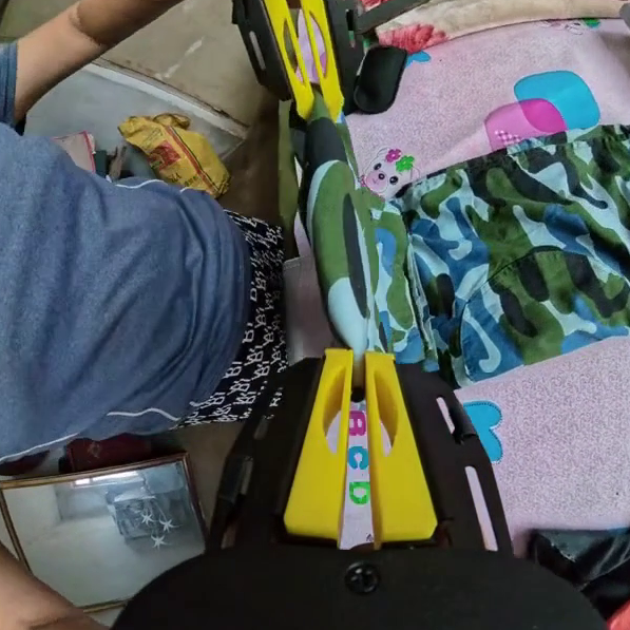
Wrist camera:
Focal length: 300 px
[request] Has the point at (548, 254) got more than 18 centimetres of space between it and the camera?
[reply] Yes
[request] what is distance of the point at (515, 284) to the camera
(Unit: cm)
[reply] 35.2
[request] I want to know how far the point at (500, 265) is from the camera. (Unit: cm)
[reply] 36.6
